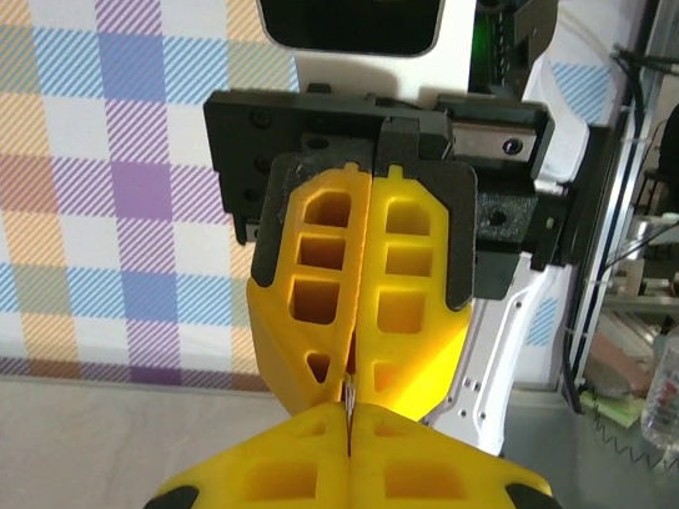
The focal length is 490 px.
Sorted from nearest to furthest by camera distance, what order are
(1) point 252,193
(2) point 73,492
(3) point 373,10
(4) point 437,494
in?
(4) point 437,494 → (3) point 373,10 → (1) point 252,193 → (2) point 73,492

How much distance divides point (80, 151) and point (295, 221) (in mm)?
725

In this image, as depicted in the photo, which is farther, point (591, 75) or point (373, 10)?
point (591, 75)

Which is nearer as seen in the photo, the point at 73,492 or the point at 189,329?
the point at 73,492

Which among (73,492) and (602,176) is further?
(73,492)

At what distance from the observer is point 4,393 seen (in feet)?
2.421

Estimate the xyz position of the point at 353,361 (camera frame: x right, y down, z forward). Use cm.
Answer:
(0.3, 2.2, 10.3)

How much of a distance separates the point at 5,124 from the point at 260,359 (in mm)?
784

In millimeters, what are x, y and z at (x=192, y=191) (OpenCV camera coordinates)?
(-220, -95, 738)

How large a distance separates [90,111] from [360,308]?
727 millimetres

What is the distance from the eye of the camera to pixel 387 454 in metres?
0.072

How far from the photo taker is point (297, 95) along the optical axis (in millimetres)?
143

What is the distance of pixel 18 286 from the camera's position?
0.799m

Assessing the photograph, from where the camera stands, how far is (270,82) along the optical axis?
2.230 ft

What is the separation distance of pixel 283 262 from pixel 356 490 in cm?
5.6

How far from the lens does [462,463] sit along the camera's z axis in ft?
0.229

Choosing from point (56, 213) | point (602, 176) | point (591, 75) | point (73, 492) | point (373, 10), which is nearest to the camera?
point (373, 10)

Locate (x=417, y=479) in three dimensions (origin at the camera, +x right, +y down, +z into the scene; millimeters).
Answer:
(12, 34, 74)

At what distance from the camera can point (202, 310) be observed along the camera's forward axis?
80.8 cm

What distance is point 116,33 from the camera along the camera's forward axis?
65.9 centimetres

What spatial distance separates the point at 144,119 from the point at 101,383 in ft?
1.383

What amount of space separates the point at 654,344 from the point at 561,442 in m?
0.439

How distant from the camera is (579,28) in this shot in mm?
646
